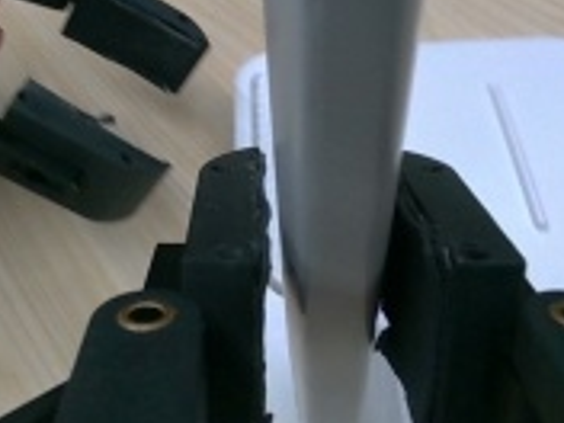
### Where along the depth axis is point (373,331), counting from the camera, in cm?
Estimated at 9.2 centimeters.

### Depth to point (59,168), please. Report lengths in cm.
Roughly 16.0 centimeters.

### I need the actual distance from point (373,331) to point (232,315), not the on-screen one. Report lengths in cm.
About 2.4 centimeters, straight-line.

